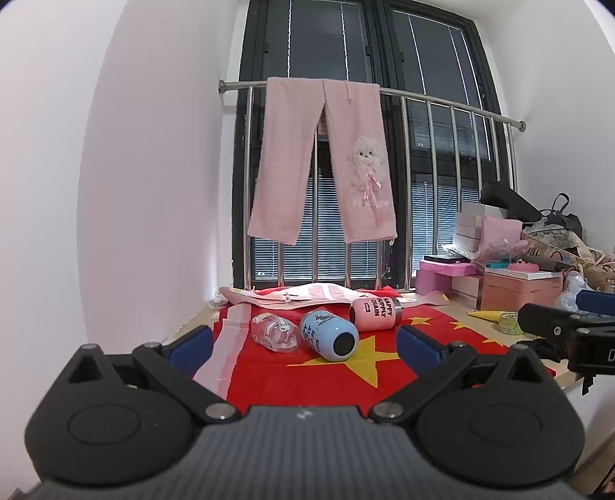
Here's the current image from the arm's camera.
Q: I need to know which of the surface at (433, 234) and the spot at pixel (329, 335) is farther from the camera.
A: the surface at (433, 234)
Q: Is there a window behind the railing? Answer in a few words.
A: Yes, there is.
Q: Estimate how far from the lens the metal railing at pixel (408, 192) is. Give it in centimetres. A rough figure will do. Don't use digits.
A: one hundred fourteen centimetres
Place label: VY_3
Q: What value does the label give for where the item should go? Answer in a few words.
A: VY_3
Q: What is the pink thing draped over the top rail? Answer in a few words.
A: A pair of pants
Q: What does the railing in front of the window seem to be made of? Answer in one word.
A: Metal
